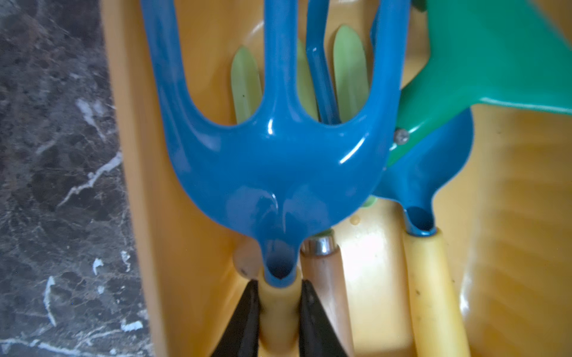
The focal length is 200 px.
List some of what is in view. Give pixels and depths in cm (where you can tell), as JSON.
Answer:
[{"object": "wooden handle", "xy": [325, 293], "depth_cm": 10.9}, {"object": "yellow box", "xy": [161, 216]}]

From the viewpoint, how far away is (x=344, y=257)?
125 millimetres

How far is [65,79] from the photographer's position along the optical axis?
124 mm

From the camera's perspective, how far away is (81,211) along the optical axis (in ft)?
0.456

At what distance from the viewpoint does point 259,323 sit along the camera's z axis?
0.078m

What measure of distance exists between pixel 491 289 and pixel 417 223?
0.060m

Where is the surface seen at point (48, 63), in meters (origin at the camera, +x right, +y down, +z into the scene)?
(-0.142, -0.067, 0.123)

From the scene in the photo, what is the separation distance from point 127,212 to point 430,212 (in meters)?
0.182

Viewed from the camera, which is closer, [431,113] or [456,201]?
[431,113]

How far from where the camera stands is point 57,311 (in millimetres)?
157

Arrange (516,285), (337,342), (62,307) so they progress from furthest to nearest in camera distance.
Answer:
(62,307) > (516,285) > (337,342)

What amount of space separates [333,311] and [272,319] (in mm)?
52

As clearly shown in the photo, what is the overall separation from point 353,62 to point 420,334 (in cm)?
14.2

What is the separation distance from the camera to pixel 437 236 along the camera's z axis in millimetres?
100

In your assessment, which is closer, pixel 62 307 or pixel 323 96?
pixel 323 96

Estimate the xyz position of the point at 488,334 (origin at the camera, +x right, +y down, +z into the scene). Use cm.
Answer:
(11.8, 8.3, 11.3)

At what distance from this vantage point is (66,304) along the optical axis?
0.154 meters

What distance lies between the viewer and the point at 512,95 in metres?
0.062
